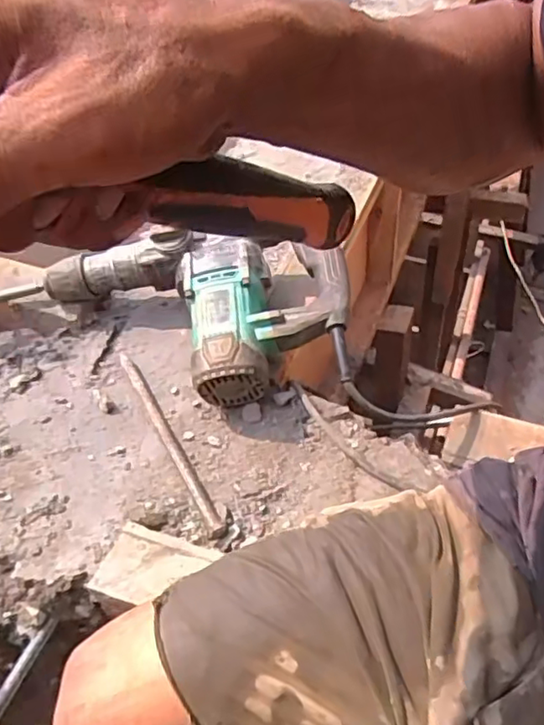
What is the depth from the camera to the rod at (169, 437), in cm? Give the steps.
Edge pixels: (125, 353), (220, 535)
Real size across the view ≈ 22.6 cm
Apparent size = sqrt((220 - 125)^2 + (535 - 353)^2) = 205 px
Focal length ≈ 600 px
Distance = focal length * real size / apparent size = 600 * 22.6 / 205 = 66.1 cm
